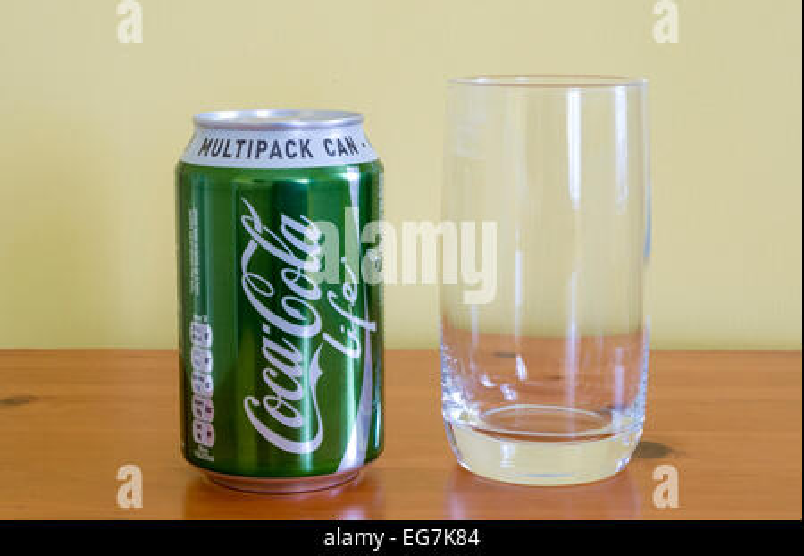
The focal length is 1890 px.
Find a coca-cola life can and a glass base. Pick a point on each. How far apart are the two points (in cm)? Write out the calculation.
Coca-cola life can: at (279, 299), depth ~ 58.0 cm
Glass base: at (542, 454), depth ~ 60.2 cm
Offset across the image ~ 9.6 cm
Depth offset = 60.2 - 58.0 = 2.2 cm
Distance = sqrt(offset across the image**2 + depth offset**2) = sqrt(9.6**2 + 2.2**2) = 9.8 cm
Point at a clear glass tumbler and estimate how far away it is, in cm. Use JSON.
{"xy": [547, 276], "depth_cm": 59.4}
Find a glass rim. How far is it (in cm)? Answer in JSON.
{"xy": [551, 81], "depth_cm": 64.7}
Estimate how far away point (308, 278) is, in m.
0.582
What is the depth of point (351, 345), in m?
0.595
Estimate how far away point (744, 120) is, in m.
0.777
